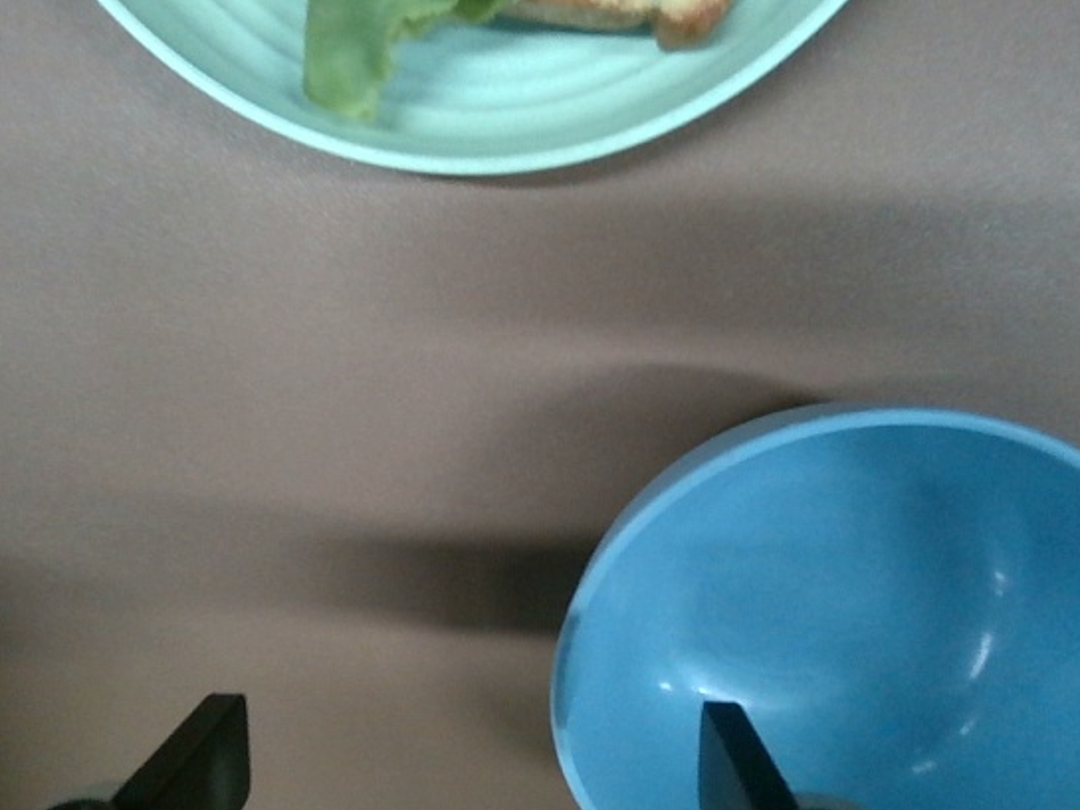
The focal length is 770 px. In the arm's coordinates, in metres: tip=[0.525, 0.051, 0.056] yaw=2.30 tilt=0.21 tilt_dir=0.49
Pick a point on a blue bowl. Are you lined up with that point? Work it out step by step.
Blue bowl: at (910, 587)
Spot straight below the gripper: (499, 602)
Offset right in the image ≈ 0.114 m
Offset up in the image ≈ 0.009 m
Image right, in the arm's axes = (cos(yaw), sin(yaw)) = (cos(2.30), sin(2.30)) = (-0.666, 0.746)
Image up, in the arm's axes = (-sin(yaw), cos(yaw)) = (-0.746, -0.666)
Move = offset right × image right + offset up × image up = 0.114 × (-0.666, 0.746) + 0.009 × (-0.746, -0.666) = (-0.083, 0.079) m
Target = tip + move = (0.525, 0.051) + (-0.083, 0.079) = (0.442, 0.130) m
Distance to move = √((-0.083)² + 0.079²) = 0.115 m
Lined up (within 0.02 m)? 0.115 ≥ 0.02, so no
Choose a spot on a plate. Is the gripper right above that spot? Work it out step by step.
Plate: at (506, 96)
Spot straight below the gripper: (499, 602)
Offset right in the image ≈ 0.007 m
Offset up in the image ≈ 0.134 m
Image right, in the arm's axes = (cos(yaw), sin(yaw)) = (cos(2.30), sin(2.30)) = (-0.666, 0.746)
Image up, in the arm's axes = (-sin(yaw), cos(yaw)) = (-0.746, -0.666)
Move = offset right × image right + offset up × image up = 0.007 × (-0.666, 0.746) + 0.134 × (-0.746, -0.666) = (-0.105, -0.084) m
Target = tip + move = (0.525, 0.051) + (-0.105, -0.084) = (0.420, -0.033) m
Distance to move = √((-0.105)² + (-0.084)²) = 0.134 m
Lined up (within 0.02 m)? 0.134 ≥ 0.02, so no
